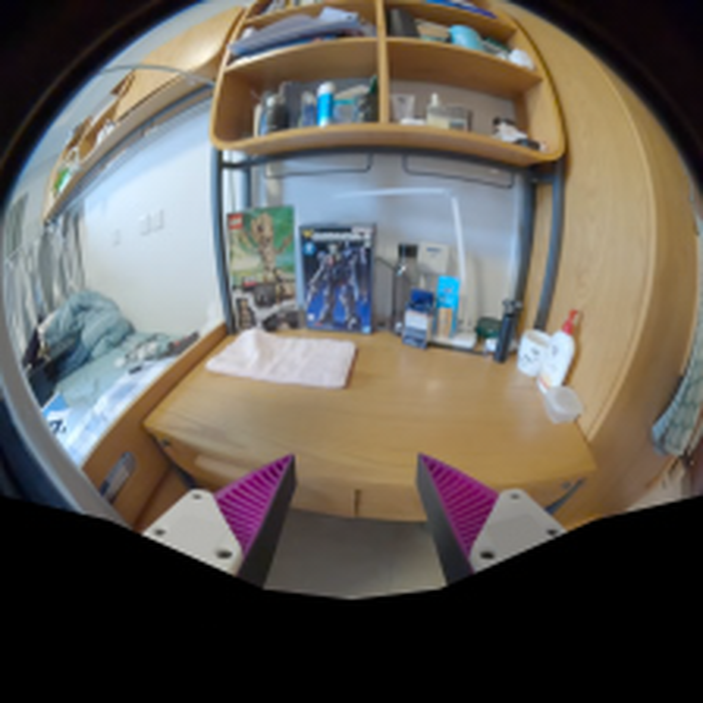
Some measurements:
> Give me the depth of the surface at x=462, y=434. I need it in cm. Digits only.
44.5
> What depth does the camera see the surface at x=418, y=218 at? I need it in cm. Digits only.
75.0
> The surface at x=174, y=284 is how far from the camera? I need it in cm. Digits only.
100.6
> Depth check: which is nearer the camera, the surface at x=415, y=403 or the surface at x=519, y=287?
surface at x=415, y=403
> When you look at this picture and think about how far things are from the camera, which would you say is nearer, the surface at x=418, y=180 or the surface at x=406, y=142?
surface at x=406, y=142
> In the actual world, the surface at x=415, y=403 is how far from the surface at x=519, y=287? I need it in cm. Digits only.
56.7
